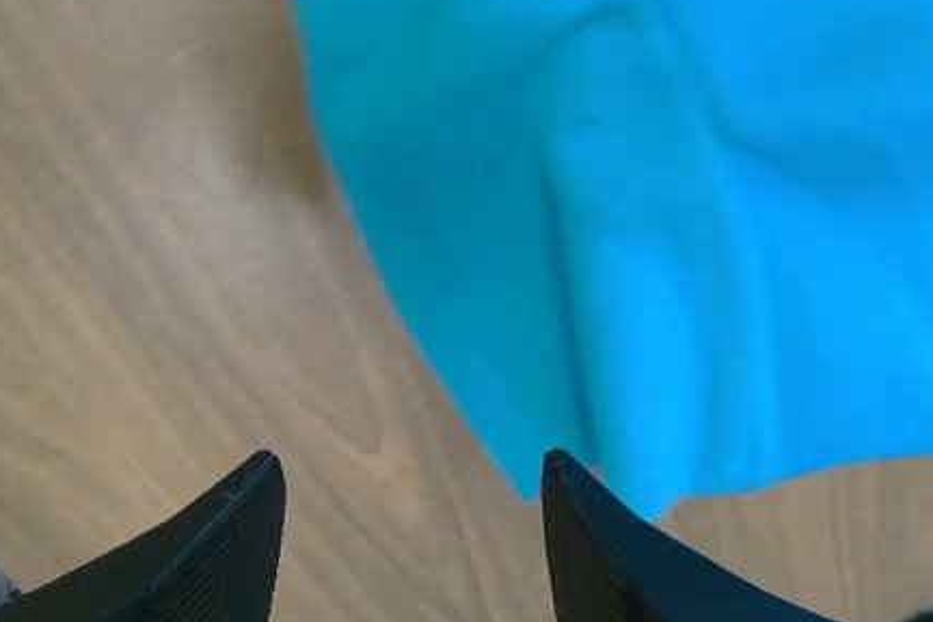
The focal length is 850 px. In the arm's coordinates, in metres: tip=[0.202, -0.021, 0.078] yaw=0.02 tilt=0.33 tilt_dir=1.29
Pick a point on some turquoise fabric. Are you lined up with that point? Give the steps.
Turquoise fabric: pixel (726, 139)
Going straight down, the gripper lands at: (387, 288)
Gap right in the image ≈ 0.079 m
Gap up in the image ≈ 0.034 m
Image right, in the arm's axes = (cos(yaw), sin(yaw)) = (cos(0.02), sin(0.02)) = (1.000, 0.020)
Image up, in the arm's axes = (-sin(yaw), cos(yaw)) = (-0.020, 1.000)
Move = gap right × image right + gap up × image up = 0.079 × (1.000, 0.020) + 0.034 × (-0.020, 1.000) = (0.078, 0.036) m
Goal = tip + move = (0.202, -0.021) + (0.078, 0.036) = (0.280, 0.015) m
Distance to move = √(0.078² + 0.036²) = 0.086 m
Lined up (within 0.02 m)? 0.086 ≥ 0.02, so no
